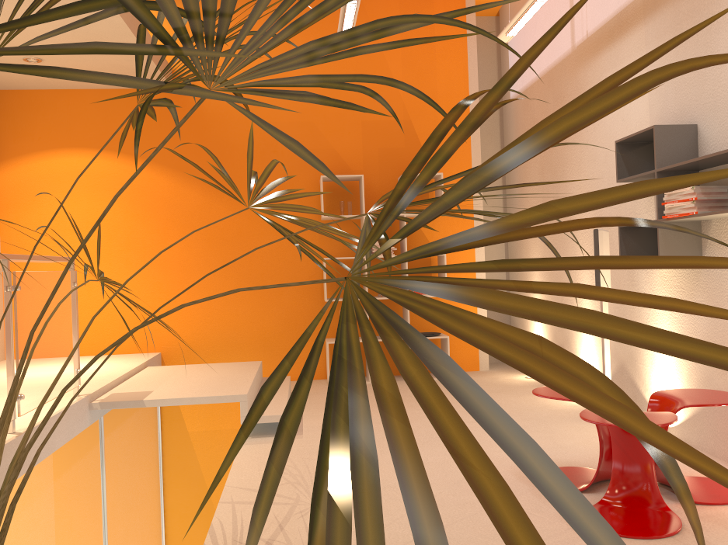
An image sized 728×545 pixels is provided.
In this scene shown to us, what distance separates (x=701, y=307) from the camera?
0.72 m

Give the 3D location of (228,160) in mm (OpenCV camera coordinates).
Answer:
(-1343, -1117, 6859)

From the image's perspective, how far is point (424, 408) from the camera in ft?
2.30

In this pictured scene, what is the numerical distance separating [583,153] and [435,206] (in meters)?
4.83

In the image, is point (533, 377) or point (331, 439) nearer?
point (533, 377)

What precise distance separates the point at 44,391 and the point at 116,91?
384 centimetres

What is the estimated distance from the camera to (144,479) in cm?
616

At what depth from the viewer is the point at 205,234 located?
6.84 meters

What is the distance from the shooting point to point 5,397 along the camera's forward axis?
3.37m

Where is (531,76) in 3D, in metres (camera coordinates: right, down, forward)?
(1.58, -1.86, 6.48)

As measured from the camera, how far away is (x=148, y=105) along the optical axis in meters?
1.01

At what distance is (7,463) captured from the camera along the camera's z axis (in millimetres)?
3284

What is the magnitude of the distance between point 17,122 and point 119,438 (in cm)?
336

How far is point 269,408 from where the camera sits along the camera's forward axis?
4.84 m

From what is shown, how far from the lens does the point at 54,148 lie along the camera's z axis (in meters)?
6.71

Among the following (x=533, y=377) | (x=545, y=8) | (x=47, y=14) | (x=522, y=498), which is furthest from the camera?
(x=545, y=8)

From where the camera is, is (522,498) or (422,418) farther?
(422,418)

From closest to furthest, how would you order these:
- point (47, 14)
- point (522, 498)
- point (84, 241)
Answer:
point (47, 14) < point (84, 241) < point (522, 498)

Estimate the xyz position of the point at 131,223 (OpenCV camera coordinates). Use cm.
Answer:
(-227, -48, 678)

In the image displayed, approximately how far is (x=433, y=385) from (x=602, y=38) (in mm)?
4877

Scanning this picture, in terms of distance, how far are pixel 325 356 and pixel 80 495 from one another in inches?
116

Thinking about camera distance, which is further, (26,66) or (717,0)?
(717,0)

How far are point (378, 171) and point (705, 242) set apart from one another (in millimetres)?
3751
